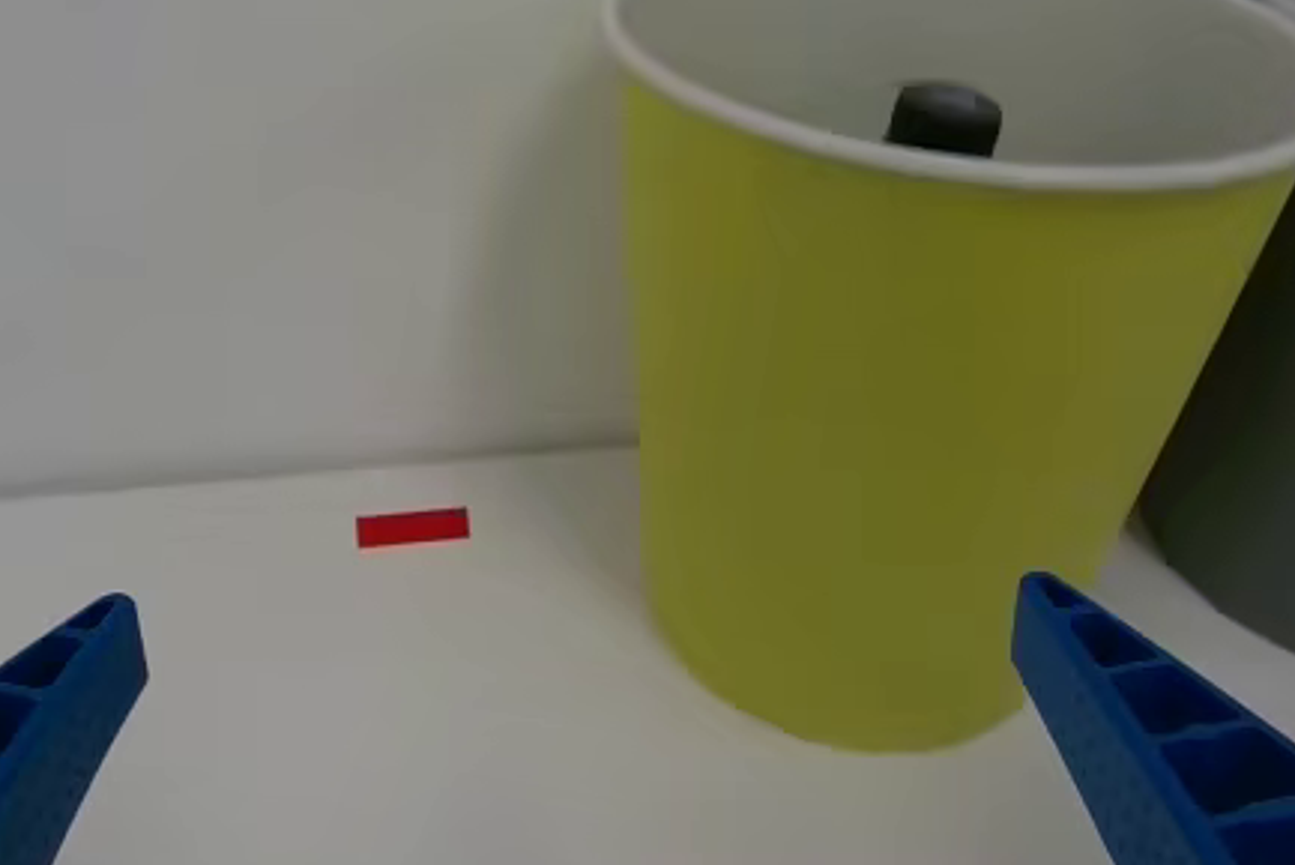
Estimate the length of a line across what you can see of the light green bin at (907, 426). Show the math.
True span ≈ 16.8 cm
Edge pixels: (635, 339), (1215, 339)
Apparent span = 1215 - 635 = 580 px
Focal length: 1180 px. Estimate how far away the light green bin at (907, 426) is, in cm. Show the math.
Depth = focal length · true span / apparent span = 1180 · 16.8 / 580 = 34.2 cm
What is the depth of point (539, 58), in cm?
43.1
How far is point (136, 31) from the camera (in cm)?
40.2
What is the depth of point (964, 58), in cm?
43.5
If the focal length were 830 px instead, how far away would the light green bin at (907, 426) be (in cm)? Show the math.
Depth = focal length · true span / apparent span = 830 · 16.8 / 580 = 24.0 cm
